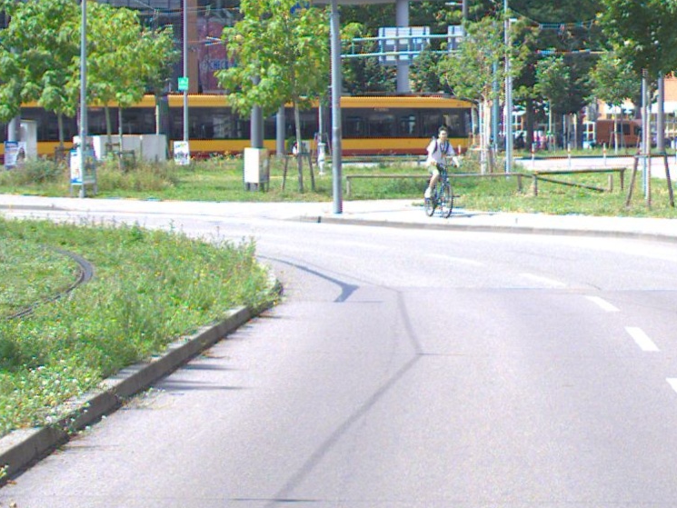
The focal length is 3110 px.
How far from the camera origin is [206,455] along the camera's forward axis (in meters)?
14.5

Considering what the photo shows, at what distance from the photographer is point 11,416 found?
581 inches

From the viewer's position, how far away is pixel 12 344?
1978 cm

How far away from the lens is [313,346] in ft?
72.0

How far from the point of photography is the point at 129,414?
51.8 feet

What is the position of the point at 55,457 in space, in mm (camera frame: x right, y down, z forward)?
(-1283, 918, 14277)

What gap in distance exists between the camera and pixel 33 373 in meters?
16.8

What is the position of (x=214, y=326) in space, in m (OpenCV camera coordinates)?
(-0.89, 0.51, 22.27)

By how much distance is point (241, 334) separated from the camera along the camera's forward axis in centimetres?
2290

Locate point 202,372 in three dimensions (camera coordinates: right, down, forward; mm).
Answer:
(-834, 722, 19205)

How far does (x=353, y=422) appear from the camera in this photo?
1616 centimetres

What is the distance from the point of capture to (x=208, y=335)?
2161 cm
